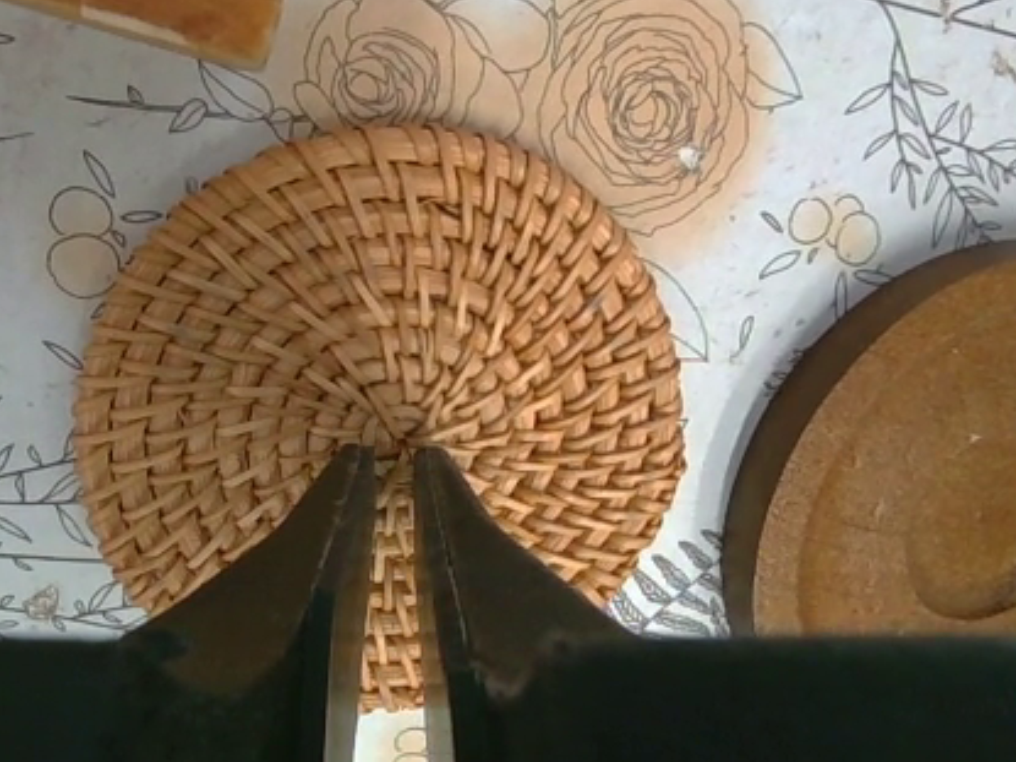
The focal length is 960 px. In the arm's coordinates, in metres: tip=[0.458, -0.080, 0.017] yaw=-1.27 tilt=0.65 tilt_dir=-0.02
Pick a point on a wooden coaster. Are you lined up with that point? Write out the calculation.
Wooden coaster: pixel (963, 466)
Going straight down, the gripper lands at: (386, 462)
Offset right in the picture ≈ 0.110 m
Offset up in the picture ≈ -0.010 m
Picture right, in the arm's axes = (cos(yaw), sin(yaw)) = (cos(-1.27), sin(-1.27)) = (0.296, -0.955)
Picture up, in the arm's axes = (-sin(yaw), cos(yaw)) = (0.955, 0.296)
Move = offset right × picture right + offset up × picture up = 0.110 × (0.296, -0.955) + (-0.010) × (0.955, 0.296) = (0.023, -0.108) m
New position = tip + move = (0.458, -0.080) + (0.023, -0.108) = (0.481, -0.188) m
Distance to move = √(0.023² + (-0.108)²) = 0.110 m
Lined up (within 0.02 m)? 0.110 ≥ 0.02, so no
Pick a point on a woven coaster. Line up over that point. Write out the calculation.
Woven coaster: pixel (392, 290)
Going straight down, the gripper lands at: (386, 462)
Offset right in the picture ≈ 0.001 m
Offset up in the picture ≈ 0.028 m
Picture right, in the arm's axes = (cos(yaw), sin(yaw)) = (cos(-1.27), sin(-1.27)) = (0.296, -0.955)
Picture up, in the arm's axes = (-sin(yaw), cos(yaw)) = (0.955, 0.296)
Move = offset right × picture right + offset up × picture up = 0.001 × (0.296, -0.955) + 0.028 × (0.955, 0.296) = (0.027, 0.007) m
New position = tip + move = (0.458, -0.080) + (0.027, 0.007) = (0.485, -0.073) m
Distance to move = √(0.027² + 0.007²) = 0.028 m
Already lined up (within 0.02 m)? 0.028 ≥ 0.02, so no
